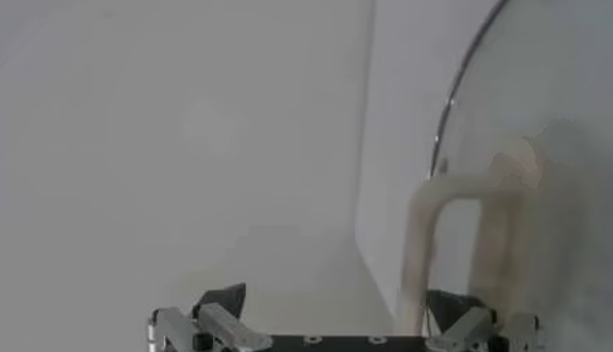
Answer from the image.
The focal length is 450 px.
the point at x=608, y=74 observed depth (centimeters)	16.4
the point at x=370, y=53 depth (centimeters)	52.4
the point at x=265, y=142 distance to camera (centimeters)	56.3
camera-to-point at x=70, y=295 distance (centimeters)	60.3
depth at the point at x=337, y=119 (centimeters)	56.3
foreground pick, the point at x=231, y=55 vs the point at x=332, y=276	point at x=231, y=55
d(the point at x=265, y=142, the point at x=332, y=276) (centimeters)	21.4
